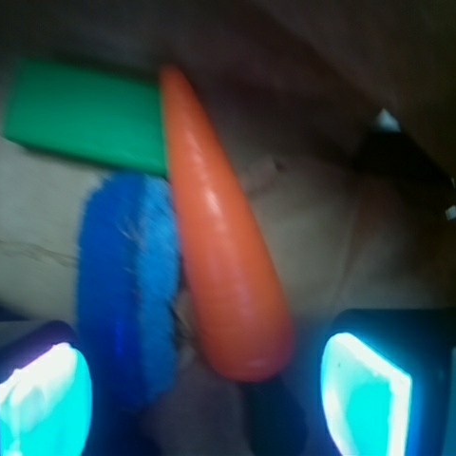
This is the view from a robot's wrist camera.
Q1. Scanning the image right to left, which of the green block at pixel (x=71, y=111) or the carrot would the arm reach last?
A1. the green block

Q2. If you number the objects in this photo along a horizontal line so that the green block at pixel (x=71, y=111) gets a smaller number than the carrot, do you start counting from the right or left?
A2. left

